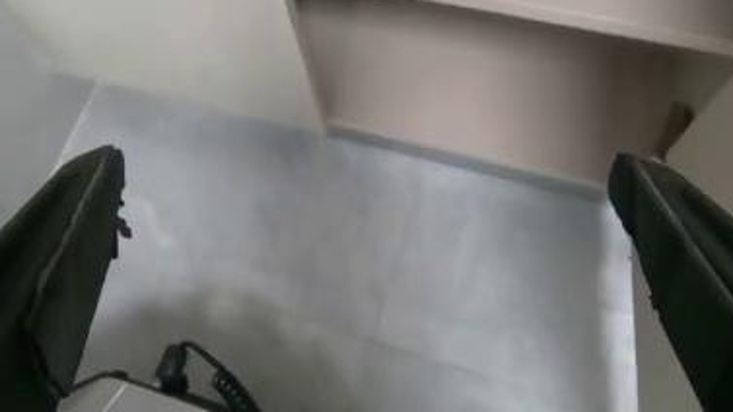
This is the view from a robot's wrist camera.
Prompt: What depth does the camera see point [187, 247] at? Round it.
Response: The depth is 92 centimeters.

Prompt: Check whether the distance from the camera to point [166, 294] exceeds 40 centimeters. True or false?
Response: true

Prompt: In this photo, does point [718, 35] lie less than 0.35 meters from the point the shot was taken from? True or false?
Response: false

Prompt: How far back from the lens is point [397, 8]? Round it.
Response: It's 86 centimeters away.

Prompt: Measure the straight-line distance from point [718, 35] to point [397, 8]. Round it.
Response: I'd say 44 centimeters.

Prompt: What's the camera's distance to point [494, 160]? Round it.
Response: Its depth is about 79 centimeters.

